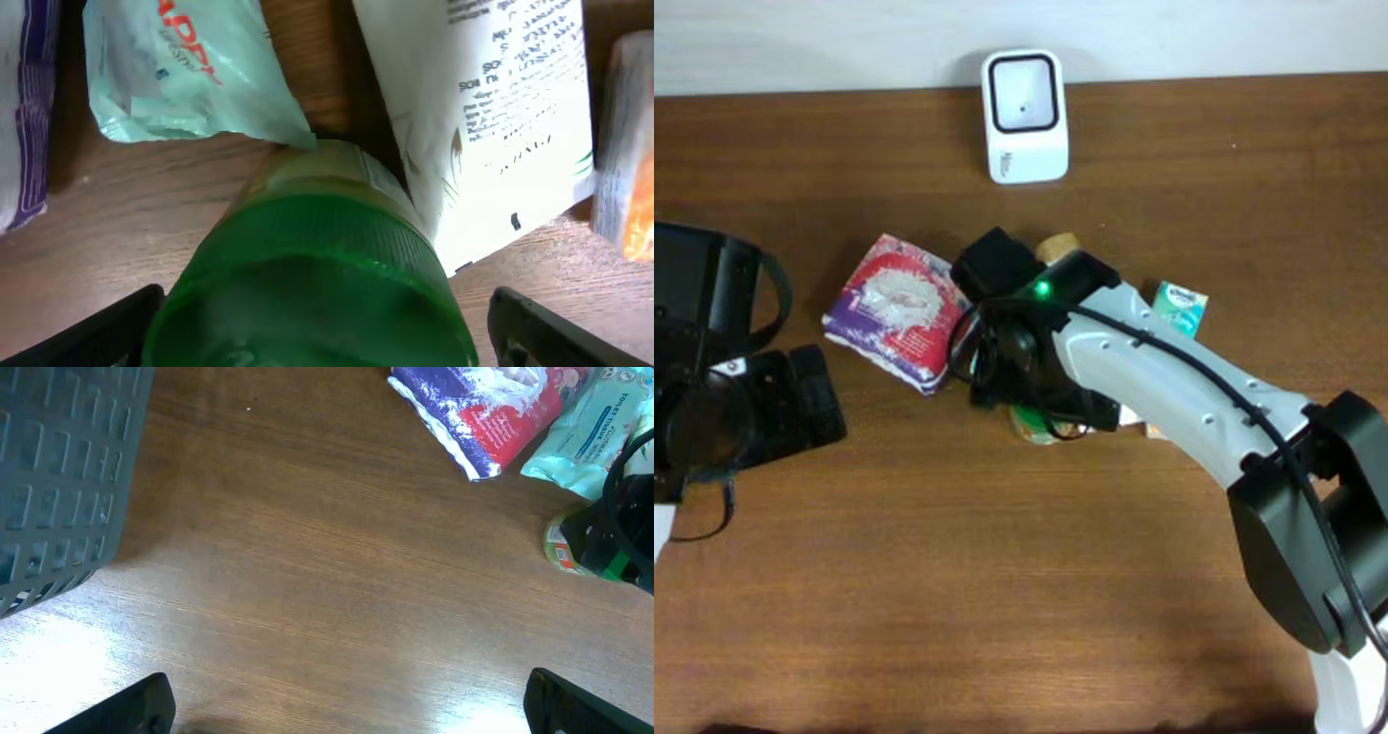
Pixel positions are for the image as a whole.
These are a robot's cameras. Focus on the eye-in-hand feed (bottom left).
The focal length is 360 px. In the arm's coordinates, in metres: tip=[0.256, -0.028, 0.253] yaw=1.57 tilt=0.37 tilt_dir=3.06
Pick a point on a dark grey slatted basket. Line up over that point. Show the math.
Dark grey slatted basket: pixel (55, 476)
Spot straight below the gripper: (342, 576)
Offset right in the picture ≈ -0.189 m
Offset up in the picture ≈ 0.078 m
Picture right, in the arm's axes = (cos(yaw), sin(yaw)) = (cos(1.57), sin(1.57)) = (0.001, 1.000)
Picture up, in the arm's axes = (-sin(yaw), cos(yaw)) = (-1.000, 0.001)
Move = offset right × picture right + offset up × picture up = -0.189 × (0.001, 1.000) + 0.078 × (-1.000, 0.001) = (-0.078, -0.189) m
Goal = tip + move = (0.256, -0.028) + (-0.078, -0.189) = (0.178, -0.217) m
Length of the move = √((-0.078)² + (-0.189)²) = 0.204 m
Lined up to begin with (within 0.02 m)? 0.204 ≥ 0.02, so no
